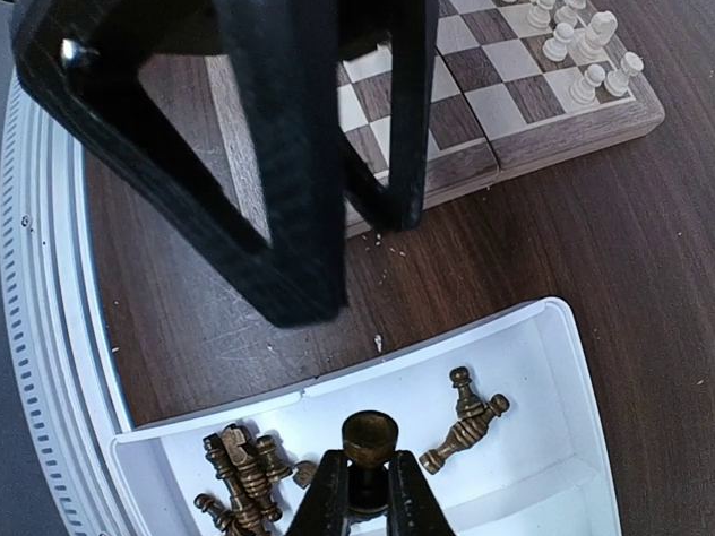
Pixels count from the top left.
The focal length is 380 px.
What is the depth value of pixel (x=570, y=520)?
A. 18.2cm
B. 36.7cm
A
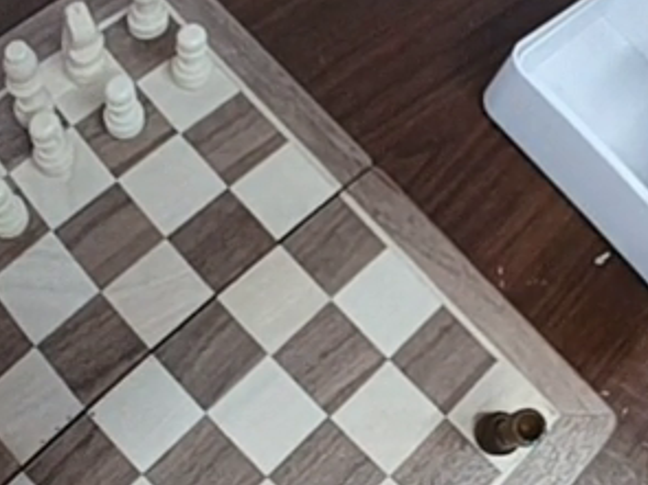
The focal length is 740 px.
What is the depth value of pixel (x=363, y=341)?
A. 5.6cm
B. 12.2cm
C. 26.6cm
C
